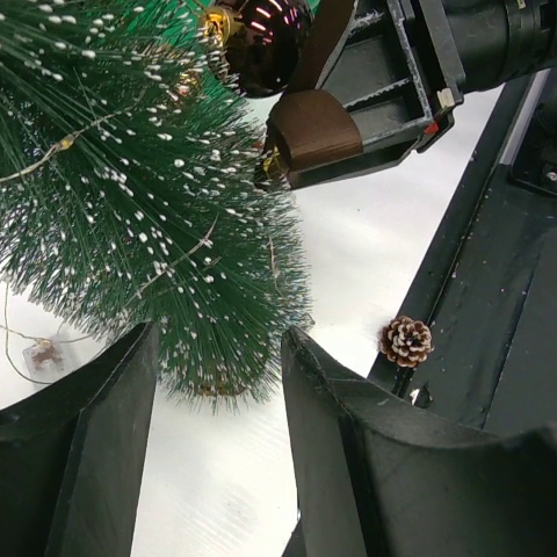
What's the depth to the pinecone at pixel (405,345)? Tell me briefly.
Roughly 363 mm.

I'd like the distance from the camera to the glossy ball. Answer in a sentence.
It's 140 mm away.

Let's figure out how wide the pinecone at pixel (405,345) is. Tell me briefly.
41 mm, roughly.

